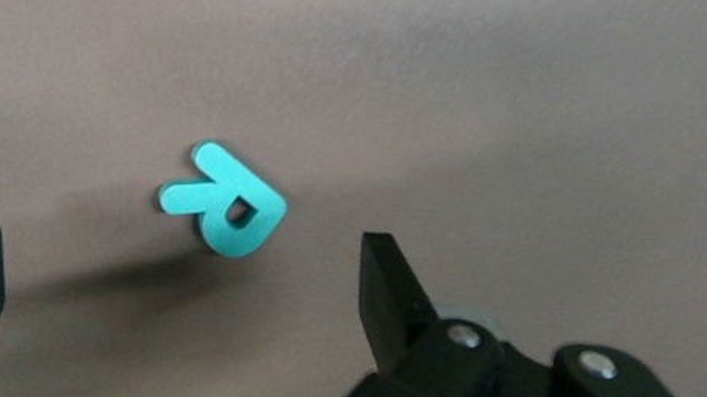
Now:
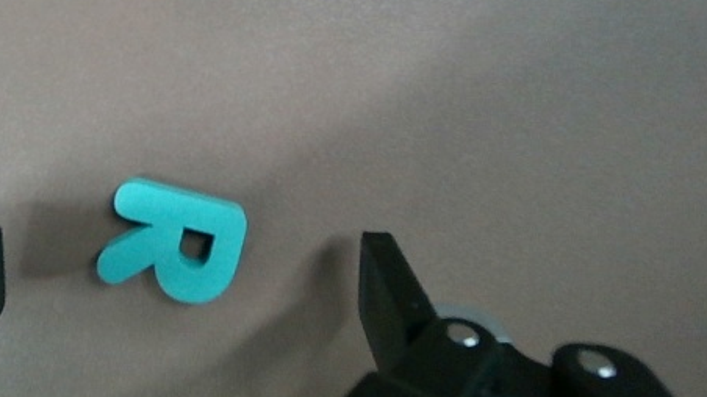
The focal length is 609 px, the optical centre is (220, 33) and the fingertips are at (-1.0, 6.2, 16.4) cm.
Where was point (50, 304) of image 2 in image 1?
[115, 211]
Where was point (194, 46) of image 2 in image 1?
[298, 67]
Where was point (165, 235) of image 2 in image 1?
[221, 194]
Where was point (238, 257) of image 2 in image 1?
[269, 233]
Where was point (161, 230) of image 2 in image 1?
[221, 189]
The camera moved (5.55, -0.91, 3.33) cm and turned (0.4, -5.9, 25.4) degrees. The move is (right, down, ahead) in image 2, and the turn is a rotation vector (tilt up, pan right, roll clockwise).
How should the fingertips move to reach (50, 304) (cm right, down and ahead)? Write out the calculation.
Match in image 1: (115, 211)
Lens distortion: small
With the camera's turn undone = (115, 211) rotated by (-0.4, 5.9, -25.4) degrees = (263, 229)
Parallax in x = 263 - 50 = 213 px
Pixels from centre = 263 - 220 = 43 px
Depth = (focal length * move right - pixels from centre * move ahead) / parallax = (609 * 5.55 - 43 * 3.33) / 213 = (3379.95 - 143.19) / 213 = 3236.76 / 213 = 15.2 cm
Right of the camera = (x - centre x) * depth / focal length = (50 - 220) * 15.2 / 609 = -4.2 cm
Down from the camera = (y - centre y) * depth / focal length = (304 - 33) * 15.2 / 609 = 6.8 cm
Offset = (right, down, depth) - fingertips = (-4.2, 6.8, 15.2) - (-1.0, 6.2, 16.4) = (-3.2, 0.6, -1.2) cm
Between the fingers? maybe
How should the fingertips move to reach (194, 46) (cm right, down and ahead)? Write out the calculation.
Match in image 1: (298, 67)
Lens distortion: small
With the camera's turn undone = (298, 67) rotated by (-0.4, 5.9, -25.4) degrees = (369, 20)
Parallax in x = 369 - 194 = 175 px
Pixels from centre = 369 - 220 = 149 px
Depth = (focal length * move right - pixels from centre * move ahead) / parallax = (609 * 5.55 - 149 * 3.33) / 175 = (3379.95 - 496.17) / 175 = 2883.78 / 175 = 16.5 cm
Right of the camera = (x - centre x) * depth / focal length = (194 - 220) * 16.5 / 609 = -0.7 cm
Down from the camera = (y - centre y) * depth / focal length = (46 - 33) * 16.5 / 609 = 0.4 cm
Offset = (right, down, depth) - fingertips = (-0.7, 0.4, 16.5) - (-1.0, 6.2, 16.4) = (0.3, -5.8, 0.1) cm
Between the fingers? no
